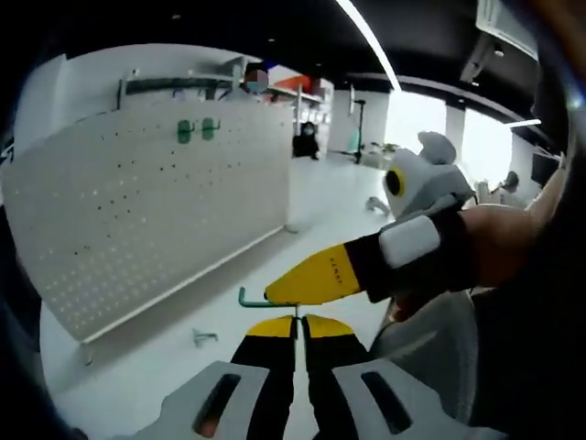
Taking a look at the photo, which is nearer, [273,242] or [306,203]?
[273,242]

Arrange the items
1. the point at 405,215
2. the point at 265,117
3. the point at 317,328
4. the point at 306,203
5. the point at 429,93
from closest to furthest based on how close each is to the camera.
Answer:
1. the point at 317,328
2. the point at 405,215
3. the point at 265,117
4. the point at 306,203
5. the point at 429,93

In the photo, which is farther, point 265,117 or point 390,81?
point 390,81

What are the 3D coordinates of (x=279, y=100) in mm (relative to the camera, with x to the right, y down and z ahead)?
(-303, -2347, 3165)

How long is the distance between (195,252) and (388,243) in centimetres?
39.9

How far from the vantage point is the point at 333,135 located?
4.703 metres

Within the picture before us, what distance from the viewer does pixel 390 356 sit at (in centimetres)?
24.3

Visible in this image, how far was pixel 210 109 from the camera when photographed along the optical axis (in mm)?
299

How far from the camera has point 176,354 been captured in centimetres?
22.6

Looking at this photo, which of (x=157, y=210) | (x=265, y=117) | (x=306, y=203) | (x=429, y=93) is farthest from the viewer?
(x=429, y=93)

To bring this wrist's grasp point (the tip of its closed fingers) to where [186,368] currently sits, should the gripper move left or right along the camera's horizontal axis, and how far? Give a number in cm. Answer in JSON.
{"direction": "left", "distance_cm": 17.2}

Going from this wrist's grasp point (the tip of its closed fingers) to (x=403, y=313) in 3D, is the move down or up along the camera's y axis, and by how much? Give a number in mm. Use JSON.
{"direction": "down", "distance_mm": 19}

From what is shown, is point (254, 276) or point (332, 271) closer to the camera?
point (332, 271)

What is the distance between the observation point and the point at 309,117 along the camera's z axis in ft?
12.978

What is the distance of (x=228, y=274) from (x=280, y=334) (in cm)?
37.9

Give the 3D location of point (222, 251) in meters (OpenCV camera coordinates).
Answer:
(-0.179, 0.068, 0.453)

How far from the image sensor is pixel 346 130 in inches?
177.69

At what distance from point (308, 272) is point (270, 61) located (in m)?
4.303

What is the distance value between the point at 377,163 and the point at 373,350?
3238 millimetres

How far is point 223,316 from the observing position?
0.319m

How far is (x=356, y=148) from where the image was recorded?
82.60 inches

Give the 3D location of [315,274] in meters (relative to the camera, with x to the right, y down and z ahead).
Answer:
(0.010, 0.026, 0.096)

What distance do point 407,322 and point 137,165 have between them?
1.700 ft

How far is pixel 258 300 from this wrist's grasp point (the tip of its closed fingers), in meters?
0.270

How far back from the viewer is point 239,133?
0.380 metres

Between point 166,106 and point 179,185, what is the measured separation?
5.88 inches

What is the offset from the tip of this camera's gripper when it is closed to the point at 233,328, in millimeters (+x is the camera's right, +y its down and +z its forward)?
(-107, 135, 174)
